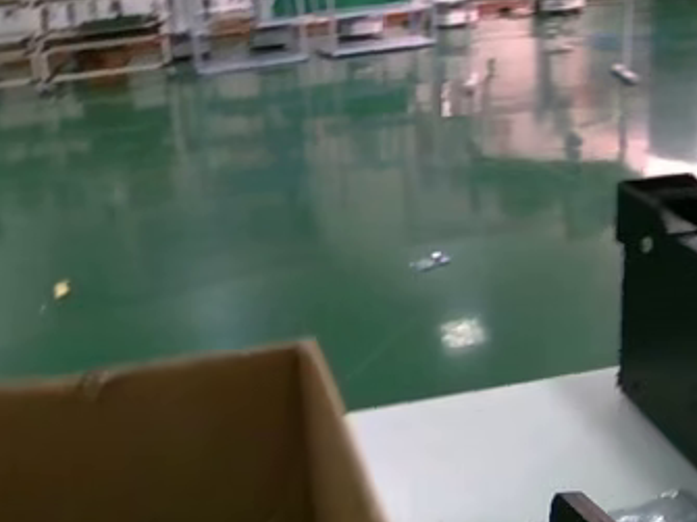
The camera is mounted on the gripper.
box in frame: Yes.
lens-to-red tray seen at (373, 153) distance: Not in this picture.
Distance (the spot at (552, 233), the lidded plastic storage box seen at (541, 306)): Not found.
